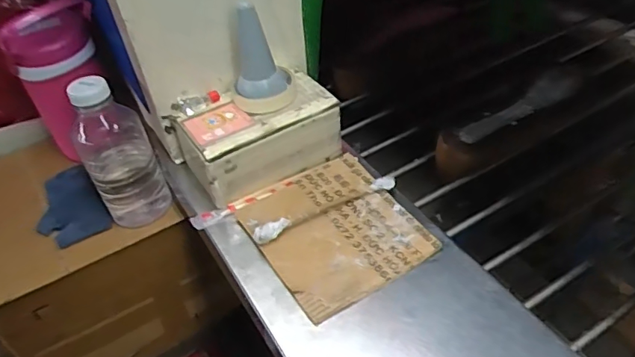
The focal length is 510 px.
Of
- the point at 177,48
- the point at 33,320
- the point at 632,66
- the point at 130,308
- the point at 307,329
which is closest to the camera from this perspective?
the point at 307,329

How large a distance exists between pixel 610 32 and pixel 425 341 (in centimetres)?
93.7

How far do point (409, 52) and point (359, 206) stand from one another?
41.7 centimetres

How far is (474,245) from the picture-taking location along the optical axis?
1113mm

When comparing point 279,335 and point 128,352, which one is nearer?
point 279,335

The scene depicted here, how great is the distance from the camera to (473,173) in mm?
737

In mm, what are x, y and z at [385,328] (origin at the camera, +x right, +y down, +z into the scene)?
(70, 156, 531)

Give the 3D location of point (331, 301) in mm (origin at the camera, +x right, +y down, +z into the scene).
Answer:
(15, 132, 550)

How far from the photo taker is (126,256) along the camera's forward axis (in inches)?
30.09

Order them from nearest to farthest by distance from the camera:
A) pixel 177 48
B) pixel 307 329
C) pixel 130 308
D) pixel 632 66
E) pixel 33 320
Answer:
pixel 307 329 → pixel 177 48 → pixel 33 320 → pixel 130 308 → pixel 632 66

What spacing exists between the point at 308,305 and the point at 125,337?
462 mm

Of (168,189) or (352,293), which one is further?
(168,189)

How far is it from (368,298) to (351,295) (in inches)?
0.74

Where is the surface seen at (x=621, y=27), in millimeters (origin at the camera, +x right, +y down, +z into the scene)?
(663, -330, 1118)

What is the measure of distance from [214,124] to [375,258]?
0.275 meters

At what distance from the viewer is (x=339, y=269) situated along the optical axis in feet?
1.899

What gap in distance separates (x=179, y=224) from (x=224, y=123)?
0.211m

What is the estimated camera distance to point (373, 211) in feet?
2.095

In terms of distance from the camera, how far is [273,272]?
585 millimetres

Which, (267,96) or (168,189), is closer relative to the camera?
(267,96)

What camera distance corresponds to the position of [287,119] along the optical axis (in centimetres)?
66.8

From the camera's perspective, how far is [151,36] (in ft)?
2.096

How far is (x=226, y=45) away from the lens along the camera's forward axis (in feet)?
2.251
